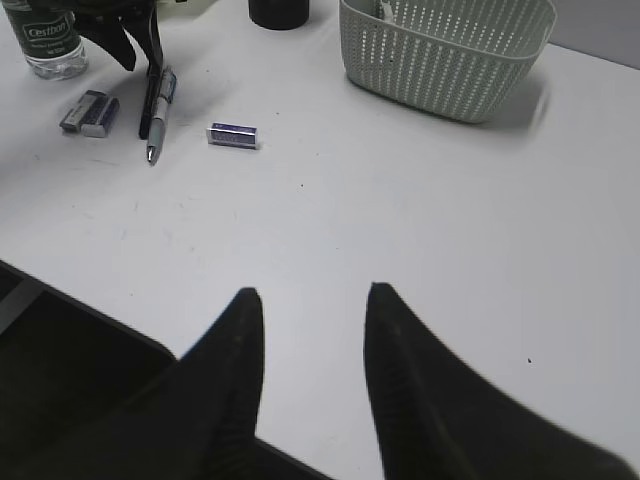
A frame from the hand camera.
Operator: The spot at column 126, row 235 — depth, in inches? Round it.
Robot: 16 in, roughly.
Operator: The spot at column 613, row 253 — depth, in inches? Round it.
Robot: 16 in, roughly.
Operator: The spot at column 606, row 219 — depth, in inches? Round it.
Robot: 17 in, roughly.
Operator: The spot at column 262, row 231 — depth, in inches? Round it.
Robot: 16 in, roughly.
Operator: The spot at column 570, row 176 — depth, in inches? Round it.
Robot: 18 in, roughly.
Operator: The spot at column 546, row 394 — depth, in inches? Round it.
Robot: 13 in, roughly.
